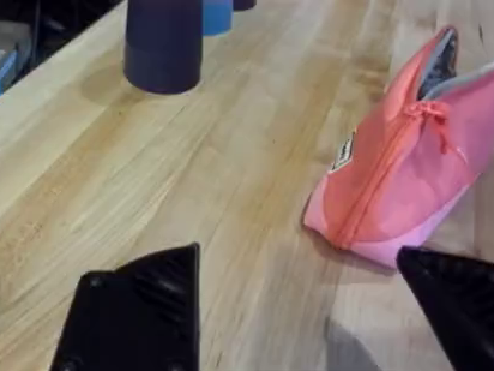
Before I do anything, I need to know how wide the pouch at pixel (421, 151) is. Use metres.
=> 0.091
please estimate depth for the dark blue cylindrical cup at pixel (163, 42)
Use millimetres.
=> 377
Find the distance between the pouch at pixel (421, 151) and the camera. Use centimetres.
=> 26.6
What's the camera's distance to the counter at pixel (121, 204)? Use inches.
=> 12.5
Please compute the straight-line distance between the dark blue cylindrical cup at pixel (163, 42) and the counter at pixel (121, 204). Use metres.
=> 0.156
